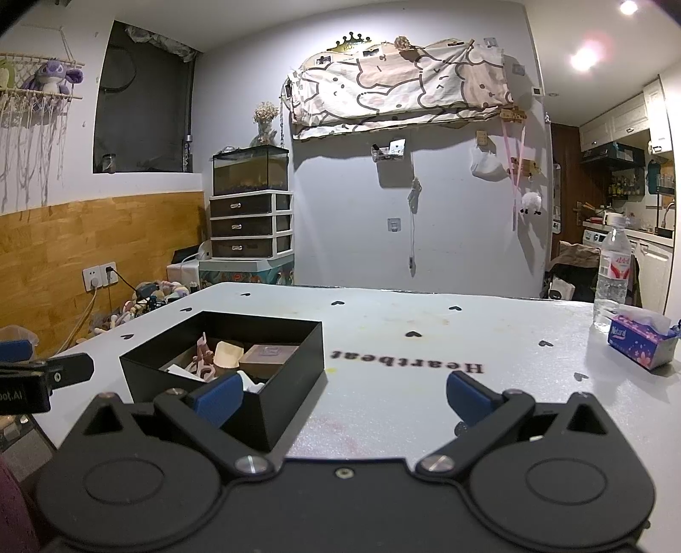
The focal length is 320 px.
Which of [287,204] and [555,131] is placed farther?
[555,131]

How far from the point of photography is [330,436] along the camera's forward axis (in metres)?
0.287

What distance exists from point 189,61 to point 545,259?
2.110 m

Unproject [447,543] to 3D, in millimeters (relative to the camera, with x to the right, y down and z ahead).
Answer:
(15, 38, 35)

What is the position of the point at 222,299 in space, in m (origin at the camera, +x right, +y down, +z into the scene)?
(-0.307, 0.012, 0.737)

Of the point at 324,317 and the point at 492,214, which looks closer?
the point at 324,317

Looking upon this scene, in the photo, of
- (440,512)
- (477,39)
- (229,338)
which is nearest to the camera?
(440,512)

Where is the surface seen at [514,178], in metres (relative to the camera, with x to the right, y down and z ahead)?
(0.654, -0.459, 1.062)

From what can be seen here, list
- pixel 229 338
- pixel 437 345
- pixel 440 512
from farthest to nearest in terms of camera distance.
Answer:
pixel 437 345 > pixel 229 338 > pixel 440 512

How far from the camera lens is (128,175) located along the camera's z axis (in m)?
1.056

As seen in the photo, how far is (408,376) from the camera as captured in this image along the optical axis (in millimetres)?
393

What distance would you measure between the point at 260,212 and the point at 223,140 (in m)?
0.570

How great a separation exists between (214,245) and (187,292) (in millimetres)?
249

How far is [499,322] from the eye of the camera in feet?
1.806

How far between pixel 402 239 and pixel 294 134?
0.675 m

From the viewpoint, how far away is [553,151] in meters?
2.567

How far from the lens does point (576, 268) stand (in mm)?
1005

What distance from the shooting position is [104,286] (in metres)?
0.994

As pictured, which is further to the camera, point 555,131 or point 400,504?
point 555,131

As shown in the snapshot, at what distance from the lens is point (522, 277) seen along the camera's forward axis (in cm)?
116.9

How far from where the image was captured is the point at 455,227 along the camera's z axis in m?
1.213

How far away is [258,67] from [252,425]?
1.644 m

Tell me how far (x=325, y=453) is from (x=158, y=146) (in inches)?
63.85
